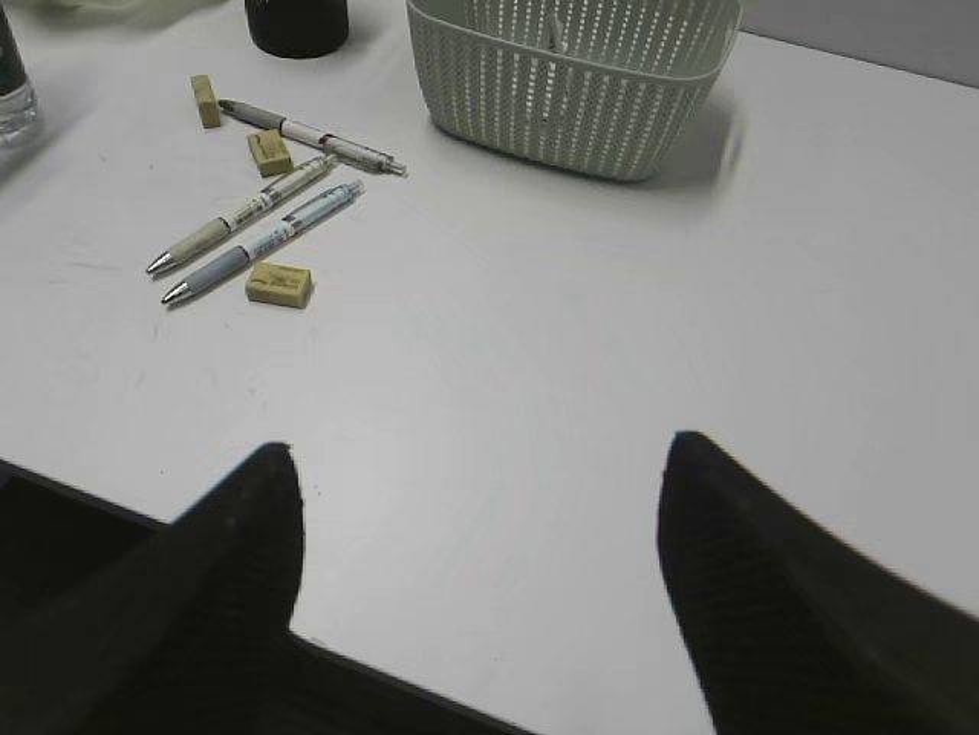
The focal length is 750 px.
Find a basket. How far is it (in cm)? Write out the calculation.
Location: (578, 84)
Endpoints: (422, 90), (709, 90)
Size in pixels = 709 - 422 = 287 px
Physical size ≈ 18.6 cm
Depth = focal length * physical size / size in pixels = 750 * 18.6 / 287 = 48.6 cm
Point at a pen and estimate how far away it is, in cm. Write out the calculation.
Location: (230, 264)
Endpoints: (165, 304), (360, 182)
Size in pixels = sqrt((360 - 165)^2 + (304 - 182)^2) = 230 px
Physical size ≈ 14.4 cm
Depth = focal length * physical size / size in pixels = 750 * 14.4 / 230 = 47.0 cm
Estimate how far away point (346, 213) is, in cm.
48.1
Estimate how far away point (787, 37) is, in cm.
64.5
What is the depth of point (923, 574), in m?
0.354
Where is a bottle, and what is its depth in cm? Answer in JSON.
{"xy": [19, 103], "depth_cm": 49.3}
